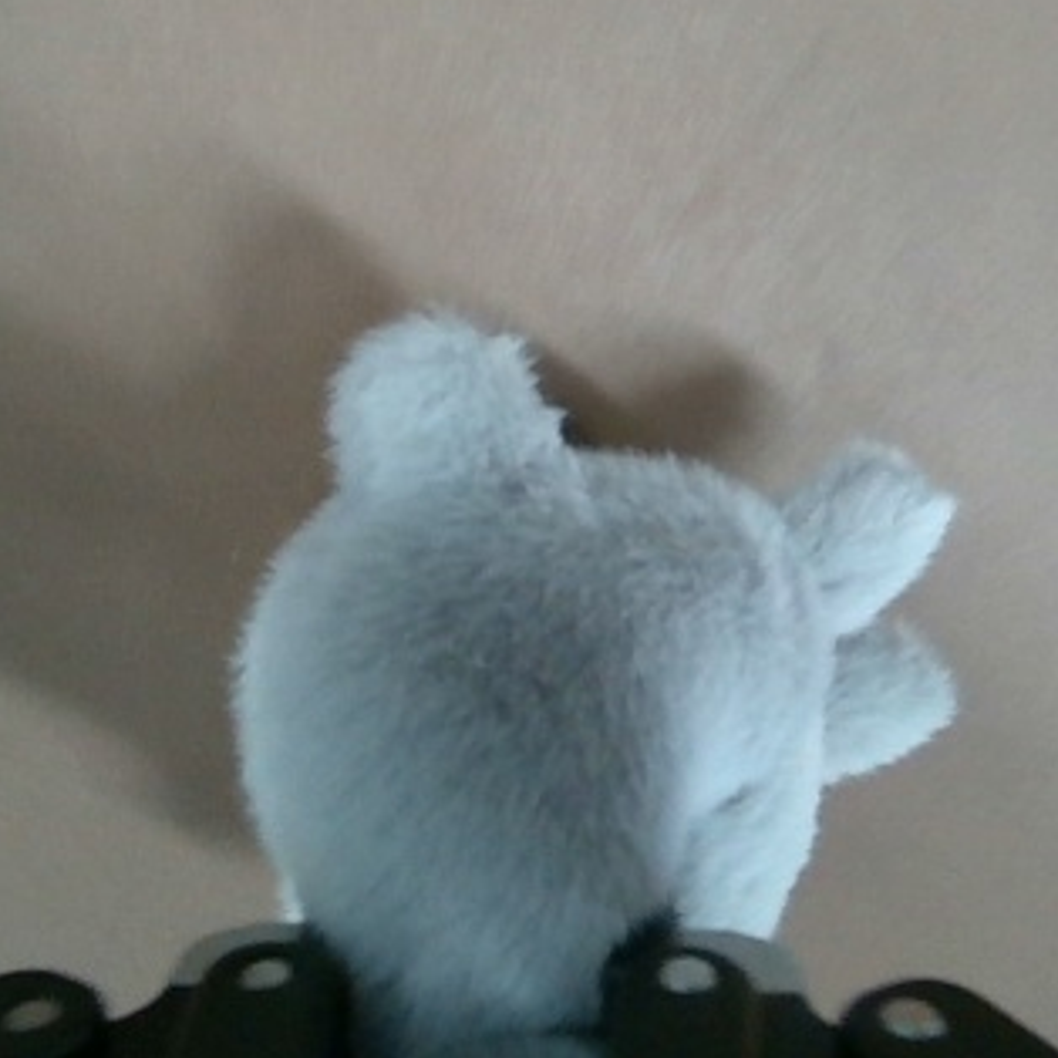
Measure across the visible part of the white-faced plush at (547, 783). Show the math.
Actual size: about 6.6 cm
Opposite edges: (237, 690), (802, 861)
Size in pixels = sqrt((802 - 237)^2 + (861 - 690)^2) = 590 px
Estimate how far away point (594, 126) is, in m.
0.18
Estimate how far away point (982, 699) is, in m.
0.23
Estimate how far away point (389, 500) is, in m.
0.14
